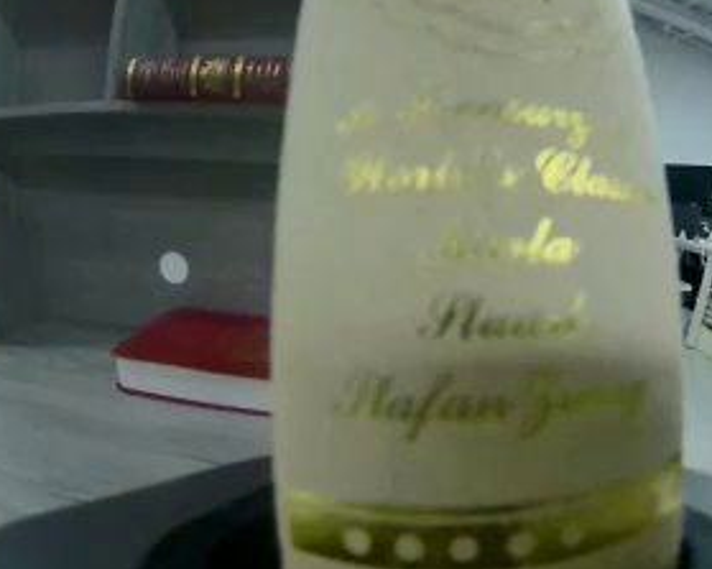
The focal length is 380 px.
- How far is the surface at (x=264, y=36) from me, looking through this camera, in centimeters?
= 47.8
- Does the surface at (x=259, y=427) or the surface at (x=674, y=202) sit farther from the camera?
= surface at (x=674, y=202)
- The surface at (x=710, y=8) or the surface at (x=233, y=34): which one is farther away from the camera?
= surface at (x=710, y=8)
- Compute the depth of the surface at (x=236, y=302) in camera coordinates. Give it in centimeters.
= 60.4
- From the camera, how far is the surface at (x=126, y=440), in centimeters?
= 39.0
